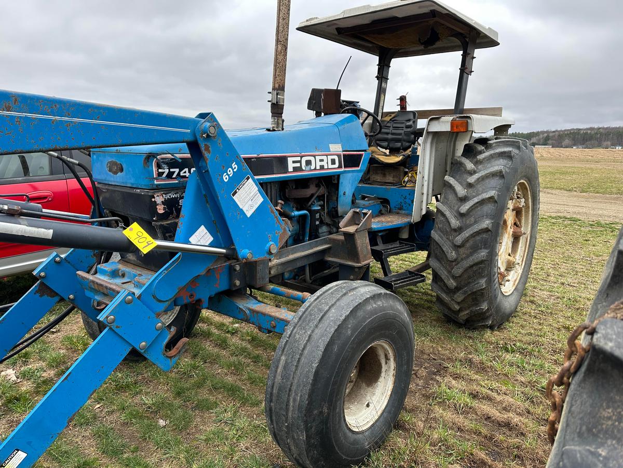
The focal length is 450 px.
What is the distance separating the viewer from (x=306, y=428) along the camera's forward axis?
1.92m

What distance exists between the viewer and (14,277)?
5012mm

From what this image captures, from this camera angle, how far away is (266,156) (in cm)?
284

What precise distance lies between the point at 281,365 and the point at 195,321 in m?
1.69

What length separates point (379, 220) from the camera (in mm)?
3797

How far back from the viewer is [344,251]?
3.21 meters

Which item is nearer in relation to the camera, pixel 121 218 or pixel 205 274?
pixel 205 274

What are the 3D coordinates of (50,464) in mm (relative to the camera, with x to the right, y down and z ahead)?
(-1338, 1179, 2312)

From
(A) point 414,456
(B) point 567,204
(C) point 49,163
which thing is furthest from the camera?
(B) point 567,204

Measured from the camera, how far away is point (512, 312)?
387 centimetres

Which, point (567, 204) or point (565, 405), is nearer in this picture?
point (565, 405)

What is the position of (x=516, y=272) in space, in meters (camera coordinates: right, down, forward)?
(1.86, 0.35, 4.10)

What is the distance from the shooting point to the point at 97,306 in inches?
107

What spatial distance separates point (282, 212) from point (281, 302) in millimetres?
1554

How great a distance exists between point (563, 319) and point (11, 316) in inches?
165

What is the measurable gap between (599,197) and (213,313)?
48.5 feet

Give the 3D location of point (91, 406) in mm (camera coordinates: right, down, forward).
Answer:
(-1363, 1067, 2793)

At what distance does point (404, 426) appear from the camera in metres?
2.54

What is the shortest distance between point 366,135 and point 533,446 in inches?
121

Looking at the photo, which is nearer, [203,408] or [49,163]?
[203,408]

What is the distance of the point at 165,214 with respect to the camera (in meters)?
2.53

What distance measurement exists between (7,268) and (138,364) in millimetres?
1820

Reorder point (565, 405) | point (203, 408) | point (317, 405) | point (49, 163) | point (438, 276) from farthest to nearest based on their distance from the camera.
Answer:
point (49, 163), point (438, 276), point (203, 408), point (317, 405), point (565, 405)
